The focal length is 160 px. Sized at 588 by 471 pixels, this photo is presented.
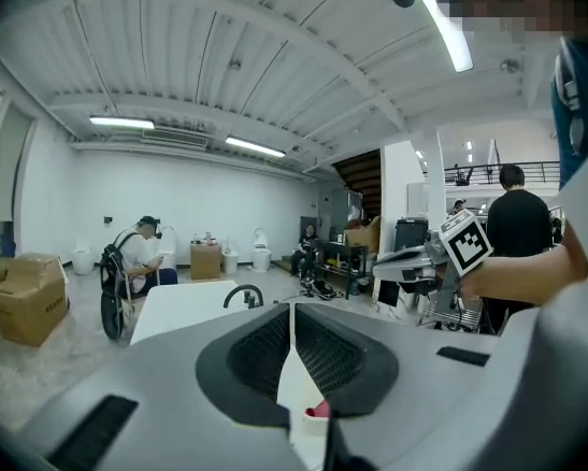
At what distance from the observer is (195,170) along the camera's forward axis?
11.532ft

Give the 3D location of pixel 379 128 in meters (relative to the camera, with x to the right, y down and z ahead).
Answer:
(1.578, -1.935, 2.407)

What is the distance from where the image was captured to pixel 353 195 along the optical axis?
364.3 cm

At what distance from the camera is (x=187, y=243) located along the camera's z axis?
363.3 centimetres

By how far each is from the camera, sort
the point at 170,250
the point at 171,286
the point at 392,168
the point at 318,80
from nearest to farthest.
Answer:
the point at 171,286, the point at 318,80, the point at 392,168, the point at 170,250

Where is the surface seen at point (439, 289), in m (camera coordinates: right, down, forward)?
(0.267, 0.105, 0.237)

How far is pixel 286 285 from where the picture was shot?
3267mm

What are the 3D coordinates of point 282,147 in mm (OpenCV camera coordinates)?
(-287, -2100, 3576)

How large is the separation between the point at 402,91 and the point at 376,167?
2.16m

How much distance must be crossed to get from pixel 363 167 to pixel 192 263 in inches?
175.54

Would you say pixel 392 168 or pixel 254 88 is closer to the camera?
pixel 254 88

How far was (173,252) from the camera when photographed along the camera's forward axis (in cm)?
320.6

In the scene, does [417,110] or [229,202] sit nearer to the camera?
[417,110]

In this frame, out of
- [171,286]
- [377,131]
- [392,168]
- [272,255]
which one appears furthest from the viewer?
[272,255]

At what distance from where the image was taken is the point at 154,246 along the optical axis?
1419 millimetres

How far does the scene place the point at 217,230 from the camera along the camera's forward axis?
402.9cm

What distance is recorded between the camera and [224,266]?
12.605ft

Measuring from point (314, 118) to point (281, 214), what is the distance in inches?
120.70

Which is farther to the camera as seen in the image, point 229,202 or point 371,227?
point 229,202

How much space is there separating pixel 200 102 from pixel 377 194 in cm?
455.8

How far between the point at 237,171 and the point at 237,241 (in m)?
1.93

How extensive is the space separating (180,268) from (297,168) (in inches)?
171.37

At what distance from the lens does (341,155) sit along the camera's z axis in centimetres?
330.5
